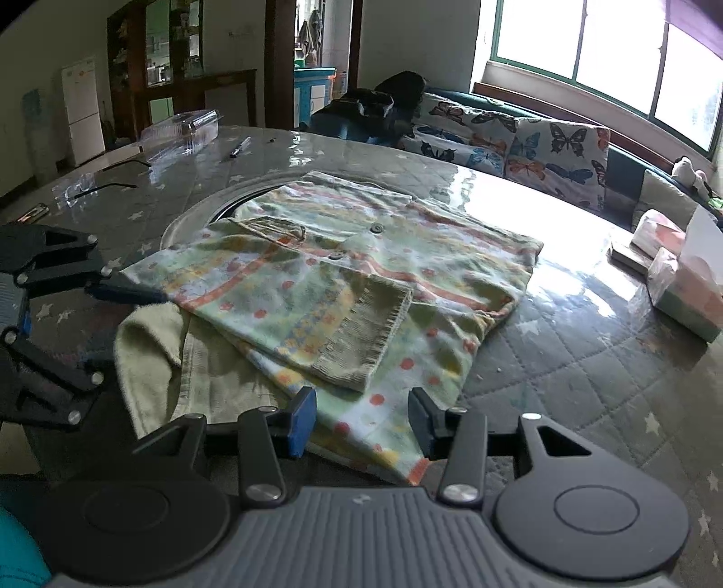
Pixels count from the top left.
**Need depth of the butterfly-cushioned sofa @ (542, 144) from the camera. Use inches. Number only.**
57.1

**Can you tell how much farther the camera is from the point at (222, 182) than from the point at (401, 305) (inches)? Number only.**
7.9

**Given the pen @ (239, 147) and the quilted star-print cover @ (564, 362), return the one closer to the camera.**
quilted star-print cover

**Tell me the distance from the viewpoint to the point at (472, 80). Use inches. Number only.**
64.4

